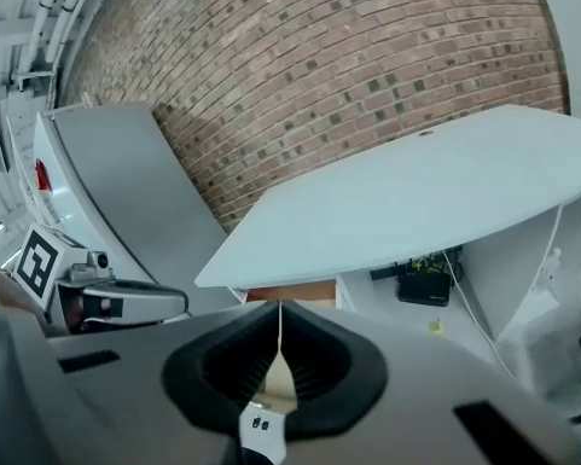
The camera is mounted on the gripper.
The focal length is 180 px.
Q: Please verify whether the lens is less than 25 centimetres from the surface at <248, 246>. Yes or no?
A: No
Q: Estimate how far from the lens the surface at <259, 280> is. Answer in cm.
A: 35.7 centimetres
Q: Distance of the brown drawer at <290, 292> from the lens, in cm?
A: 50.6 centimetres
